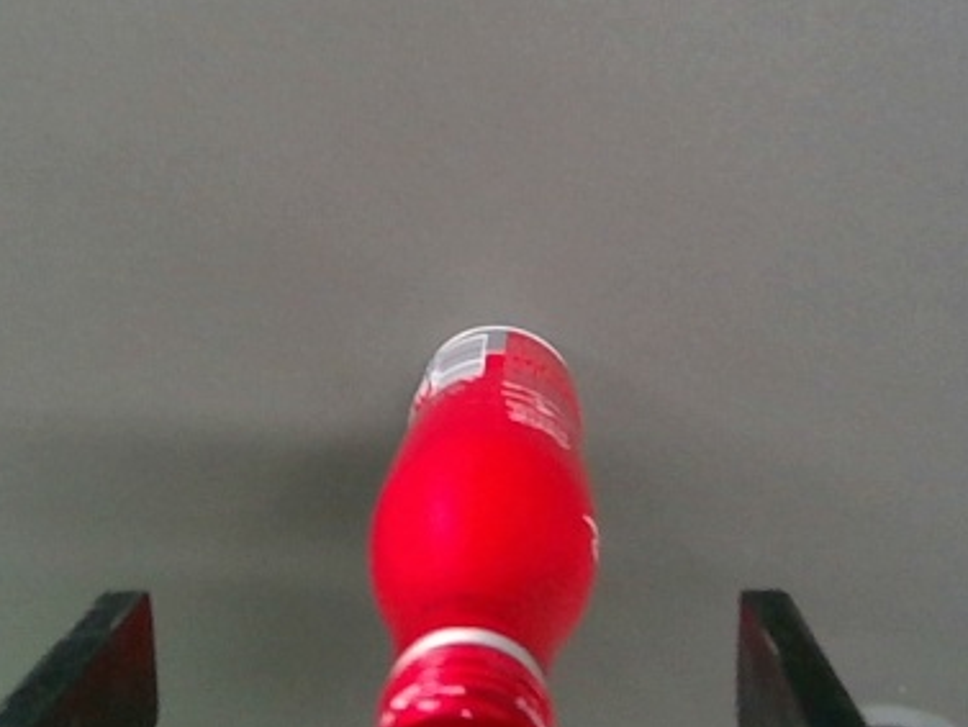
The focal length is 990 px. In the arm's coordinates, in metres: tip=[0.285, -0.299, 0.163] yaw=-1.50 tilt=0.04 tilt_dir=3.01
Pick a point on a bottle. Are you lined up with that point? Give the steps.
Bottle: pixel (494, 558)
Spot straight below the gripper: (455, 464)
Error right in the image ≈ 0.008 m
Error up in the image ≈ -0.010 m
Image right, in the arm's axes = (cos(yaw), sin(yaw)) = (cos(-1.50), sin(-1.50)) = (0.071, -0.997)
Image up, in the arm's axes = (-sin(yaw), cos(yaw)) = (0.997, 0.071)
Move = error right × image right + error up × image up = 0.008 × (0.071, -0.997) + (-0.010) × (0.997, 0.071) = (-0.009, -0.009) m
New position = tip + move = (0.285, -0.299) + (-0.009, -0.009) = (0.276, -0.308) m
Length of the move = √((-0.009)² + (-0.009)²) = 0.013 m
Lined up (within 0.02 m)? 0.013 < 0.02, so yes
